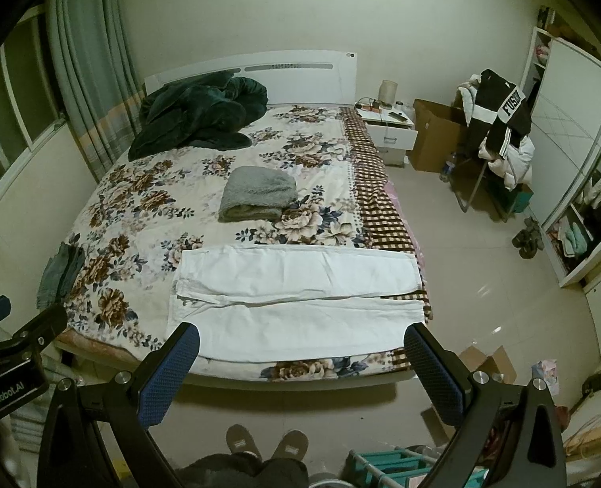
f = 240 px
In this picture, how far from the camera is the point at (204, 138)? 51.6in.
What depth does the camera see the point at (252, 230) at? 35.5in.
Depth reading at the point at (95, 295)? 28.4in.
